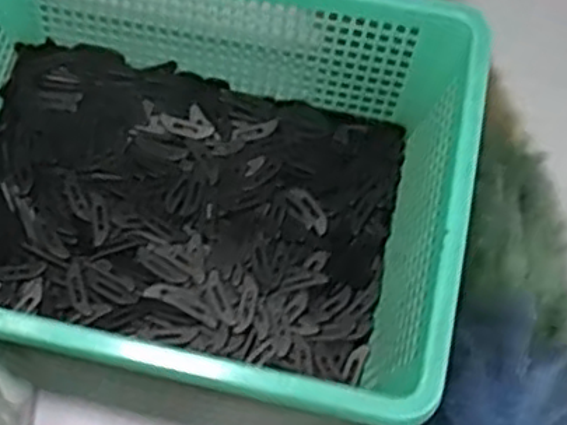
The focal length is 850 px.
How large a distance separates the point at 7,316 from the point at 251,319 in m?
0.144

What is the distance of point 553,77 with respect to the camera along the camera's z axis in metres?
0.595

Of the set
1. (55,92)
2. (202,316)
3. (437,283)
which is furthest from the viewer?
(55,92)

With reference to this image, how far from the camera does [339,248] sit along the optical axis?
0.502 meters

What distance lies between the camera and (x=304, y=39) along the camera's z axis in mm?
514

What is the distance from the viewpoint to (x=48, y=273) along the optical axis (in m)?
0.473

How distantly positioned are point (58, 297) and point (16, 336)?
8.5cm

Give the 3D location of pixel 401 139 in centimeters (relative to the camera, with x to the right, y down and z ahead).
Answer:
(7.2, -4.4, 54.6)

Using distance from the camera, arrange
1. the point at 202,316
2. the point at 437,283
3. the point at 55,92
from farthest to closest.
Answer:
the point at 55,92 → the point at 202,316 → the point at 437,283

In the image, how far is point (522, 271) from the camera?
0.447 meters

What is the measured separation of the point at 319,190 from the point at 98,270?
0.459 ft

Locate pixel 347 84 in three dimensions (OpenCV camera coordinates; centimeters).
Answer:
(3.8, -7.6, 53.2)

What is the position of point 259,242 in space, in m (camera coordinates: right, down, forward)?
(-0.014, 0.018, 0.494)

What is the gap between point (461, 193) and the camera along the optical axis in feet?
1.408

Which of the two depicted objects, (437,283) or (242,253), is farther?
(242,253)

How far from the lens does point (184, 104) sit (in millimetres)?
532

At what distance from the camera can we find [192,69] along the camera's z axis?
21.34 inches

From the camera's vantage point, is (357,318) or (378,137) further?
(378,137)

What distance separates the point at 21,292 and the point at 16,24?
172mm

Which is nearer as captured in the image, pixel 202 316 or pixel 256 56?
pixel 202 316

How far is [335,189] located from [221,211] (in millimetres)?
70

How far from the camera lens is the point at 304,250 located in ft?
1.628

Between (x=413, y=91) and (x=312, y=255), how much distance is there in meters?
0.121
